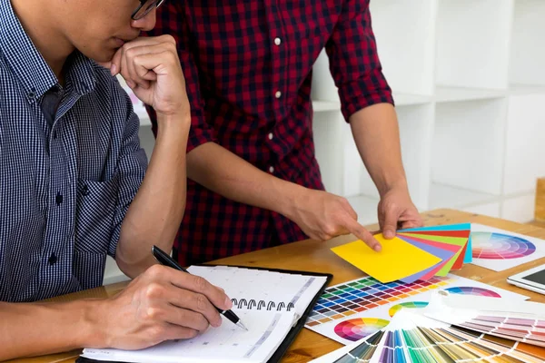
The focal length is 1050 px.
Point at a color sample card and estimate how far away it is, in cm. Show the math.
Position in the image: (383, 304)
Endpoints: (307, 320), (525, 297)
Span in pixels = √((525 - 307)² + (320 - 297)²) = 219 px
Physical span ≈ 25.6 cm
Distance from the camera = focal length · physical span / span in pixels = 1050 · 25.6 / 219 = 122.7 cm
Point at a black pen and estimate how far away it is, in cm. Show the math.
Position in the image: (176, 266)
Endpoints: (152, 247), (247, 329)
Span in pixels = √((247 - 152)² + (329 - 247)²) = 125 px
Physical span ≈ 14.1 cm
Distance from the camera = focal length · physical span / span in pixels = 1050 · 14.1 / 125 = 118.4 cm
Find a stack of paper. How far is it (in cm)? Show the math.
Position in the image: (411, 252)
Endpoints: (337, 254), (470, 245)
Span in pixels = √((470 - 337)² + (254 - 245)²) = 133 px
Physical span ≈ 17.1 cm
Distance from the camera = focal length · physical span / span in pixels = 1050 · 17.1 / 133 = 135.0 cm
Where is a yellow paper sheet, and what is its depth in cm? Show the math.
Position in the image: (387, 259)
Endpoints: (331, 250), (440, 261)
Span in pixels = √((440 - 331)² + (261 - 250)²) = 110 px
Physical span ≈ 13.9 cm
Distance from the camera = focal length · physical span / span in pixels = 1050 · 13.9 / 110 = 132.7 cm
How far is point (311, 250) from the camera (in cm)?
143.8
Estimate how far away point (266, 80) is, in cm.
155.2
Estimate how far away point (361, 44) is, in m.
1.65
